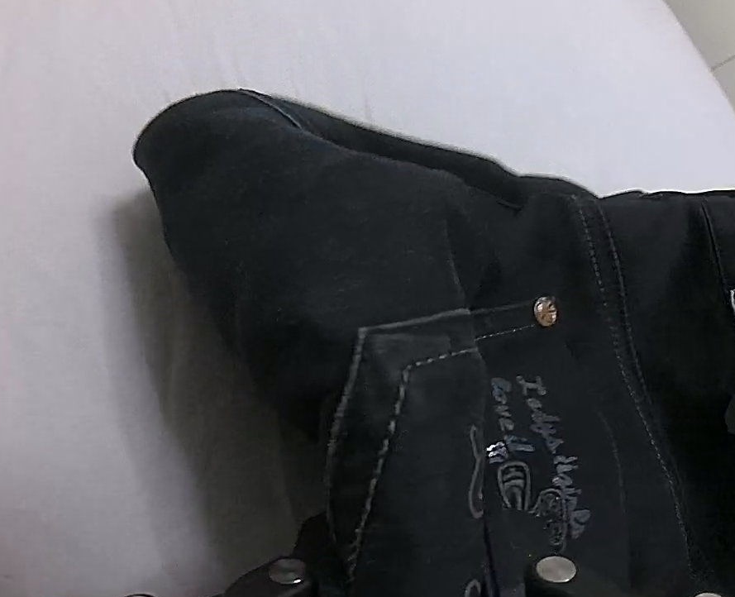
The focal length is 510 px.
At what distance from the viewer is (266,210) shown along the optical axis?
128mm

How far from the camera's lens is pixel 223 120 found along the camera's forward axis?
0.141 metres

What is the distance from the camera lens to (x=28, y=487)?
0.116 metres

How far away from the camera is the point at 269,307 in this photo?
11.8 cm

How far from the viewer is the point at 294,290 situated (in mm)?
117

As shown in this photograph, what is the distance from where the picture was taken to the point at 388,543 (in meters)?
0.082

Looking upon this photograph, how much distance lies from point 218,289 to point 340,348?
0.042 m

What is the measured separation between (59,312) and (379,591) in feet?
0.414

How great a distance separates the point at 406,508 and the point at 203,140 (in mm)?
114

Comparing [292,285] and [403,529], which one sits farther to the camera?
[292,285]

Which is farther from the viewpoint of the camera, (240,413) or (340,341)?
(240,413)

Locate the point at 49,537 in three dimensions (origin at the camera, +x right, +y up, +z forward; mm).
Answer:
(-93, -64, 113)

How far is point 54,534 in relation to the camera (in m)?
0.114

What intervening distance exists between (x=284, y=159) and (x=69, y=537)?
12.2 cm

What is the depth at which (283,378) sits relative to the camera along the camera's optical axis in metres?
0.117

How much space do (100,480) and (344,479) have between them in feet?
0.280

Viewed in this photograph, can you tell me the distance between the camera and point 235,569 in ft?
0.442

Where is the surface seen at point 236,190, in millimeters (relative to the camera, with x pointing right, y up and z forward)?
(-36, 29, 133)

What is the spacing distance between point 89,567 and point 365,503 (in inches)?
3.66

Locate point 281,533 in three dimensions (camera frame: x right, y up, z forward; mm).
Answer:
(-28, -72, 146)
